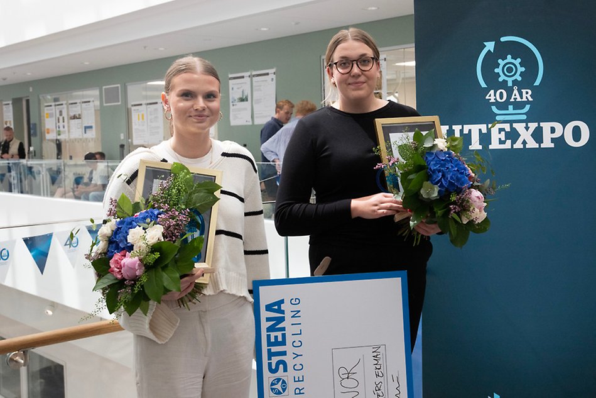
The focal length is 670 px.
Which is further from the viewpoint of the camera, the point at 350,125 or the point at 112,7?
the point at 112,7

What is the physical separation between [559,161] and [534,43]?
50 centimetres

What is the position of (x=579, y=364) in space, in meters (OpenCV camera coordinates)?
(1.21, 0.72, 2.88)

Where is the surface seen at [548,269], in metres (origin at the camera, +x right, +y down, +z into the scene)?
(1.08, 0.30, 2.87)

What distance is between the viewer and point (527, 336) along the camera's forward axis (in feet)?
9.64

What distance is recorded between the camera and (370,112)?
227 centimetres

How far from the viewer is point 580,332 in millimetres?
2857

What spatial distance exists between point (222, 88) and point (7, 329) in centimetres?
863

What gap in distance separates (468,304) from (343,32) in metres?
1.45

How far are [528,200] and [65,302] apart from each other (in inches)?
173

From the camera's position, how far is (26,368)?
3.04 m

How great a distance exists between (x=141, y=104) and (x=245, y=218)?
1290 centimetres

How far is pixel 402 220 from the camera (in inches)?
84.0

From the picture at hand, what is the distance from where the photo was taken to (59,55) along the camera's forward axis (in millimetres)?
12648

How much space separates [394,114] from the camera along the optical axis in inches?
89.9

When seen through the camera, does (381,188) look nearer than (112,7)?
Yes

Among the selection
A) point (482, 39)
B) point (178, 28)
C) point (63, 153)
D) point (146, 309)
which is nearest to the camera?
point (146, 309)

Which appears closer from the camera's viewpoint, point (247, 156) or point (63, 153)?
point (247, 156)

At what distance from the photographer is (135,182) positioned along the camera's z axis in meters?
1.93

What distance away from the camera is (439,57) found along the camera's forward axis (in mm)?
2988

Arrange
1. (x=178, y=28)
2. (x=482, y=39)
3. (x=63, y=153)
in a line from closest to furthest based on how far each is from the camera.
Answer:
(x=482, y=39)
(x=178, y=28)
(x=63, y=153)

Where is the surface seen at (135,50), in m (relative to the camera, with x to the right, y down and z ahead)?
(-2.98, -2.72, 12.23)

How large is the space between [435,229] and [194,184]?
741mm
